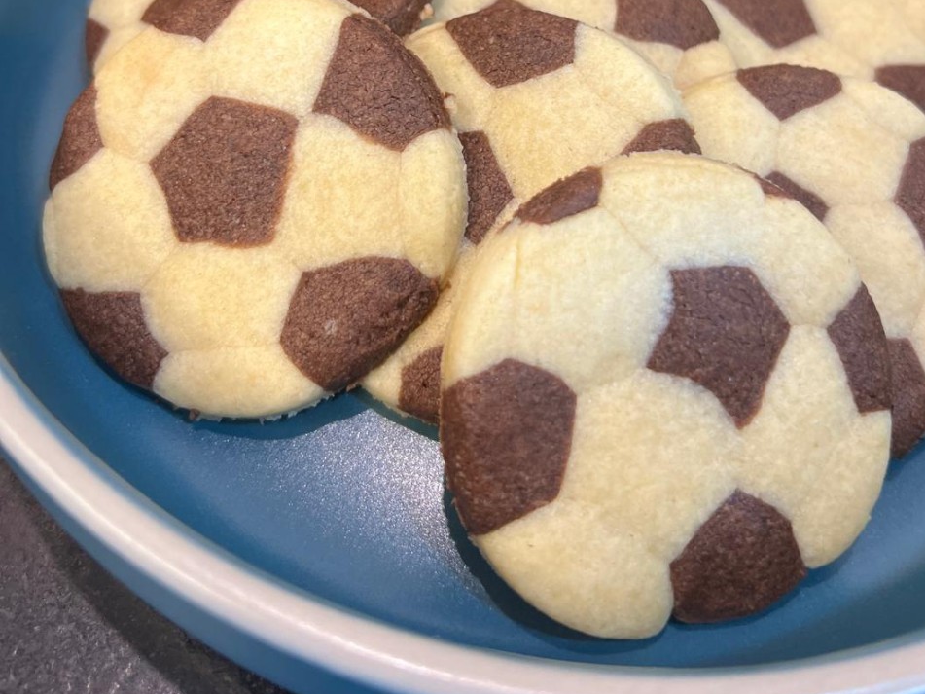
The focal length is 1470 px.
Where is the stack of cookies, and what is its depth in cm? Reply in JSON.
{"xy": [543, 188], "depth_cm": 20.6}
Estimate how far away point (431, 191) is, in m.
0.20
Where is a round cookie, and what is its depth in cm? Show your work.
Pixel: (664, 396)
Opposite edges: (626, 637), (697, 157)
Size in the image = sqrt((697 - 626)**2 + (637 - 157)**2) = 485 px
True size ~ 6.2 cm
Distance from the camera = focal length * true size / size in the image = 1470 * 6.2 / 485 = 18.8 cm
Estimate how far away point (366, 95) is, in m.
0.20
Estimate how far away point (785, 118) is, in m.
0.22
